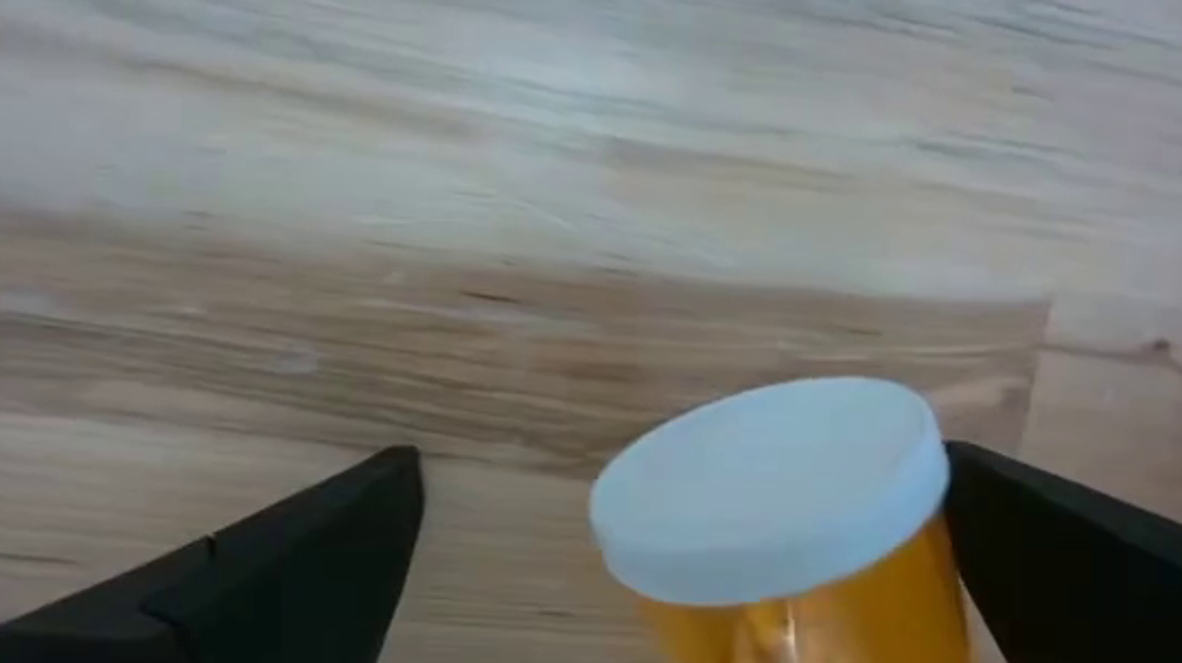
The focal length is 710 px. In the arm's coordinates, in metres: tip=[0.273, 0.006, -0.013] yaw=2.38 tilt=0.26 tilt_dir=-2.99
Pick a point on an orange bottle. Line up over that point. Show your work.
Orange bottle: pixel (800, 534)
Spot straight below the gripper: (674, 478)
Gap right in the image ~ 0.010 m
Gap up in the image ~ 0.000 m
Image right, in the arm's axes = (cos(yaw), sin(yaw)) = (cos(2.38), sin(2.38)) = (-0.724, 0.690)
Image up, in the arm's axes = (-sin(yaw), cos(yaw)) = (-0.690, -0.724)
Move = gap right * image right + gap up * image up = 0.010 * (-0.724, 0.690) + 0.000 * (-0.690, -0.724) = (-0.007, 0.007) m
Goal = tip + move = (0.273, 0.006) + (-0.007, 0.007) = (0.266, 0.013) m
Distance to move = sqrt((-0.007)**2 + 0.007**2) = 0.010 m
Lined up already (within 0.02 m)? 0.010 < 0.02, so yes
